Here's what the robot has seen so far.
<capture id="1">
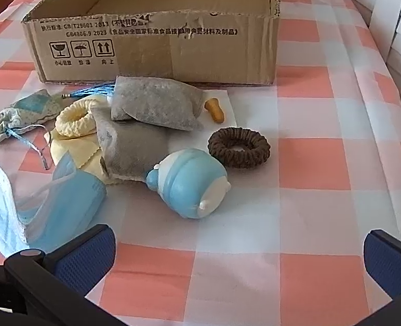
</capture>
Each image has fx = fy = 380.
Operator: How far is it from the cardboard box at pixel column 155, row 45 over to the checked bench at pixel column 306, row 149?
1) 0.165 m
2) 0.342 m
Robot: 1)
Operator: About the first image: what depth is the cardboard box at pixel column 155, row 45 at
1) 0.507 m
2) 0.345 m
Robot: 2)
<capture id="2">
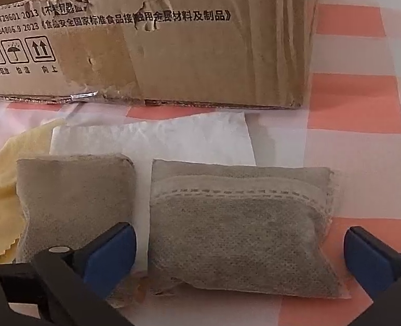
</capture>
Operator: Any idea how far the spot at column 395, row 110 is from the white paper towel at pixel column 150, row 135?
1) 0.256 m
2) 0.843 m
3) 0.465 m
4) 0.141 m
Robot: 4)
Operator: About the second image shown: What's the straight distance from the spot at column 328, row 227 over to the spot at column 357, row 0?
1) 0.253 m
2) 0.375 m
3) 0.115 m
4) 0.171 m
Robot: 1)
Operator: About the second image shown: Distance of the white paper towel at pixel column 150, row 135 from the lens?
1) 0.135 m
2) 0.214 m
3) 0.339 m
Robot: 2)
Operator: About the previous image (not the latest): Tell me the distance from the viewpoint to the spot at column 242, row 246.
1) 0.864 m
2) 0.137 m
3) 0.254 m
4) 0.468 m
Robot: 3)
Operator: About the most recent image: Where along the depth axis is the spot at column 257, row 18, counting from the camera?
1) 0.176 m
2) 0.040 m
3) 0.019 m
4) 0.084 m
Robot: 1)
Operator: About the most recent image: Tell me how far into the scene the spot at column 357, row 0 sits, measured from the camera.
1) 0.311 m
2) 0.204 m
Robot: 1)
